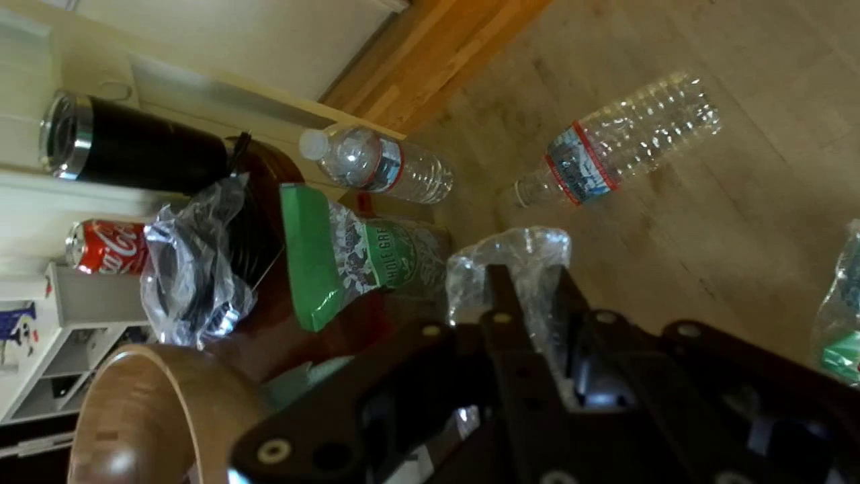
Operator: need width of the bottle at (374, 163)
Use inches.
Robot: 2.3in
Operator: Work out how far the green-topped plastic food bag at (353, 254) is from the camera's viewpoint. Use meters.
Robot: 0.464m
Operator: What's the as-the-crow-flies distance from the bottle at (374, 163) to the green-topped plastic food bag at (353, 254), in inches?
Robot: 3.7in
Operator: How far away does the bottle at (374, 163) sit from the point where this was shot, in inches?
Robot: 19.1in
